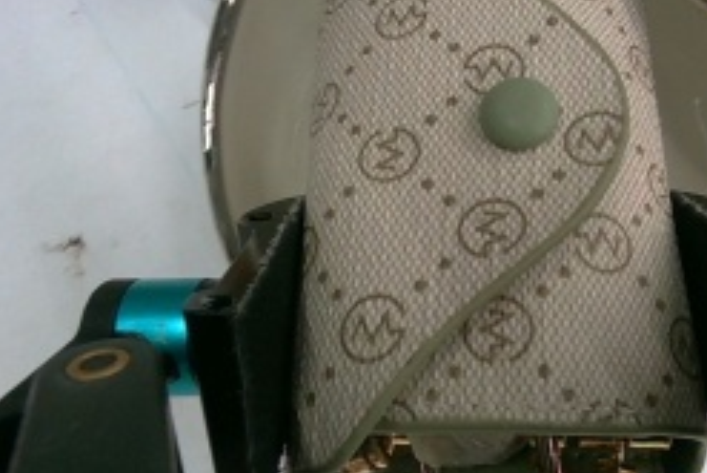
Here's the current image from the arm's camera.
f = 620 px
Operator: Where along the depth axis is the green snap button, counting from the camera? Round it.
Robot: The camera is 4 in from the green snap button.
